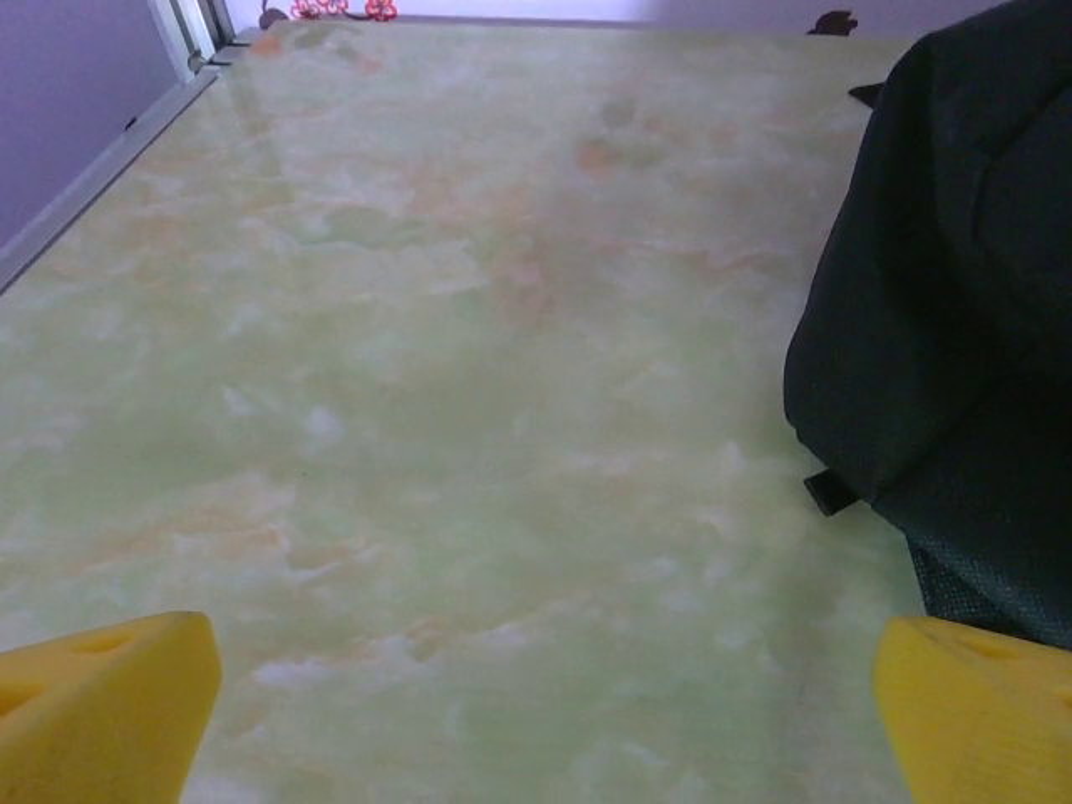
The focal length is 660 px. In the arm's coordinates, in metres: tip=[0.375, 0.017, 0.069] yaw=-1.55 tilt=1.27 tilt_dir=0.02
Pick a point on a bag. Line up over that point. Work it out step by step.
Bag: at (928, 364)
Going straight down, the gripper lands at: (543, 728)
Offset right in the image ≈ 0.080 m
Offset up in the image ≈ 0.057 m
Image right, in the arm's axes = (cos(yaw), sin(yaw)) = (cos(-1.55), sin(-1.55)) = (0.021, -1.000)
Image up, in the arm's axes = (-sin(yaw), cos(yaw)) = (1.000, 0.021)
Move = offset right × image right + offset up × image up = 0.080 × (0.021, -1.000) + 0.057 × (1.000, 0.021) = (0.059, -0.079) m
Goal = tip + move = (0.375, 0.017) + (0.059, -0.079) = (0.434, -0.062) m
Length of the move = √(0.059² + (-0.079)²) = 0.099 m
Lined up before moving (within 0.02 m)? 0.099 ≥ 0.02, so no
